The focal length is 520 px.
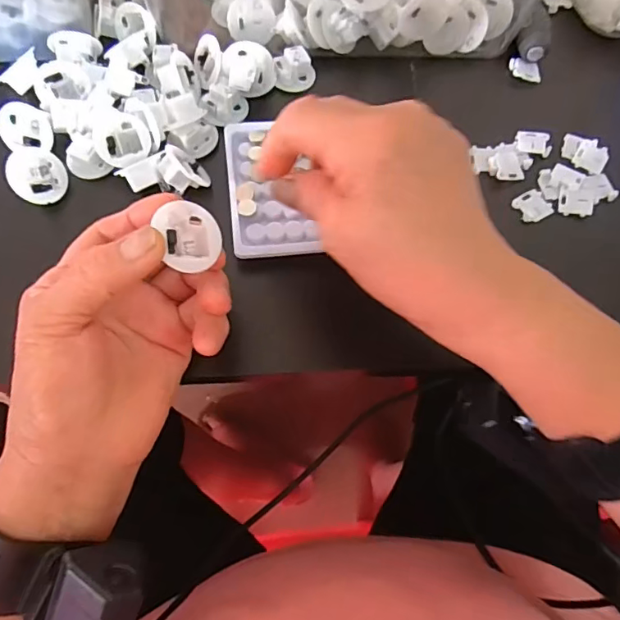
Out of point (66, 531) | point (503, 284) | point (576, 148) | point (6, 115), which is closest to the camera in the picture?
point (503, 284)

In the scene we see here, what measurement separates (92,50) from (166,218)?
19.6 centimetres

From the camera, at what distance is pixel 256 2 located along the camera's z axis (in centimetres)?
35.8

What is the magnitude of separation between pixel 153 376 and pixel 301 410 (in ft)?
2.434

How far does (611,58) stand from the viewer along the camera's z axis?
412 millimetres

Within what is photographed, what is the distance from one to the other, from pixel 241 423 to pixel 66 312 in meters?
0.768

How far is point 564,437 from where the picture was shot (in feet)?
0.745

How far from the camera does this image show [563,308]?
0.211 metres

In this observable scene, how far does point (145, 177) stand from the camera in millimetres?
313

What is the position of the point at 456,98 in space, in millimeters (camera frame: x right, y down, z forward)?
(111, -161, 398)

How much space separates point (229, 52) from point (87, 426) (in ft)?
0.809

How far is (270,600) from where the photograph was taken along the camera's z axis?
274mm

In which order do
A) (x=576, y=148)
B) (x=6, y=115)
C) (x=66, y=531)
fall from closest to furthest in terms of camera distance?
(x=66, y=531)
(x=6, y=115)
(x=576, y=148)

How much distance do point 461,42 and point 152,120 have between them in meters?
0.225

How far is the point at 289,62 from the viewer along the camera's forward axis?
1.173 ft

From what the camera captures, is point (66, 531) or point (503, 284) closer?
point (503, 284)

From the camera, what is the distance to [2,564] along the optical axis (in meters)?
0.219

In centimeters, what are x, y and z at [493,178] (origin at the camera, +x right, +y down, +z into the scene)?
(12.1, -8.7, 34.5)

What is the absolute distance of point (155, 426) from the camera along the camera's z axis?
252 mm

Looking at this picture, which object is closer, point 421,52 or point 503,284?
point 503,284

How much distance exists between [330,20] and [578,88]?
220 millimetres

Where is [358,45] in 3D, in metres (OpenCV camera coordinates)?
(0.035, -0.190, 0.377)

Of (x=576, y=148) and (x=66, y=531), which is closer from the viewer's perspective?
(x=66, y=531)
